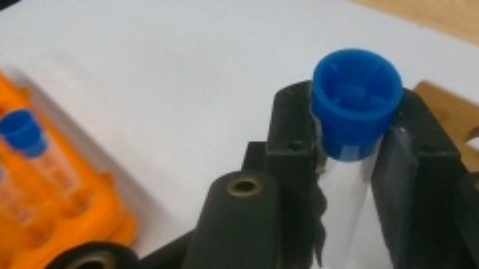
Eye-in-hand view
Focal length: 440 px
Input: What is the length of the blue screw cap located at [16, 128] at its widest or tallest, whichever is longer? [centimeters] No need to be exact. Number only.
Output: 2
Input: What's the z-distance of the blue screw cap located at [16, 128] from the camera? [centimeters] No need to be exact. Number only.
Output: 19
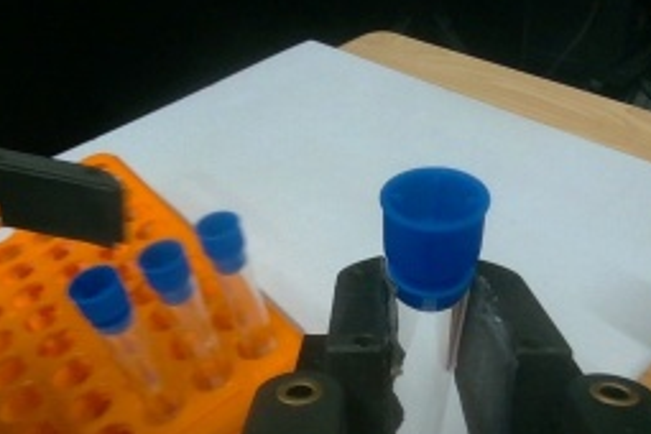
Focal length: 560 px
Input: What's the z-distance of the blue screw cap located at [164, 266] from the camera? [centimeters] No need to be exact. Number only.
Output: 18
